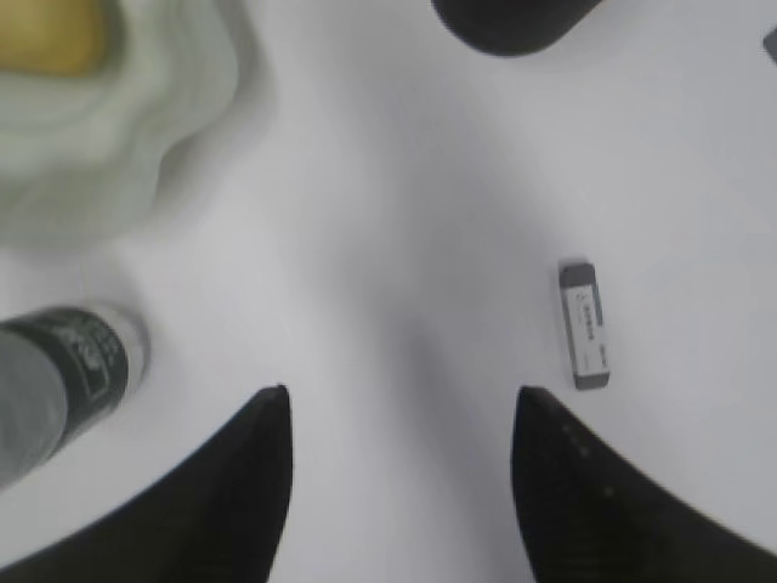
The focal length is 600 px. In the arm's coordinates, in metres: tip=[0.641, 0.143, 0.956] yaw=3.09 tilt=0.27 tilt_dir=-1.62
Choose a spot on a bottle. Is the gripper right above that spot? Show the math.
Bottle: at (71, 361)
Going straight down, the gripper lands at: (395, 299)
Offset right in the image ≈ -0.122 m
Offset up in the image ≈ -0.014 m
Image right, in the arm's axes = (cos(yaw), sin(yaw)) = (cos(3.09), sin(3.09)) = (-0.999, 0.052)
Image up, in the arm's axes = (-sin(yaw), cos(yaw)) = (-0.052, -0.999)
Move = offset right * image right + offset up * image up = -0.122 * (-0.999, 0.052) + (-0.014) * (-0.052, -0.999) = (0.123, 0.008) m
Goal = tip + move = (0.641, 0.143) + (0.123, 0.008) = (0.764, 0.151) m
Distance to move = sqrt(0.123^2 + 0.008^2) = 0.123 m
Lined up (within 0.02 m)? 0.123 >= 0.02, so no
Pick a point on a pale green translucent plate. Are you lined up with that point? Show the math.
Pale green translucent plate: at (85, 142)
Going straight down, the gripper lands at: (395, 299)
Offset right in the image ≈ -0.139 m
Offset up in the image ≈ 0.072 m
Image right, in the arm's axes = (cos(yaw), sin(yaw)) = (cos(3.09), sin(3.09)) = (-0.999, 0.052)
Image up, in the arm's axes = (-sin(yaw), cos(yaw)) = (-0.052, -0.999)
Move = offset right * image right + offset up * image up = -0.139 * (-0.999, 0.052) + 0.072 * (-0.052, -0.999) = (0.135, -0.079) m
Goal = tip + move = (0.641, 0.143) + (0.135, -0.079) = (0.776, 0.064) m
Distance to move = sqrt(0.135^2 + (-0.079)^2) = 0.156 m
Lined up (within 0.02 m)? 0.156 >= 0.02, so no
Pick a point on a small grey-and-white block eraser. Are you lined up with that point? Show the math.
Small grey-and-white block eraser: at (580, 300)
Going straight down, the gripper lands at: (395, 299)
Offset right in the image ≈ 0.090 m
Offset up in the image ≈ 0.001 m
Image right, in the arm's axes = (cos(yaw), sin(yaw)) = (cos(3.09), sin(3.09)) = (-0.999, 0.052)
Image up, in the arm's axes = (-sin(yaw), cos(yaw)) = (-0.052, -0.999)
Move = offset right * image right + offset up * image up = 0.090 * (-0.999, 0.052) + 0.001 * (-0.052, -0.999) = (-0.090, 0.004) m
Goal = tip + move = (0.641, 0.143) + (-0.090, 0.004) = (0.551, 0.147) m
Distance to move = sqrt((-0.090)^2 + 0.004^2) = 0.090 m
Lined up (within 0.02 m)? 0.090 >= 0.02, so no
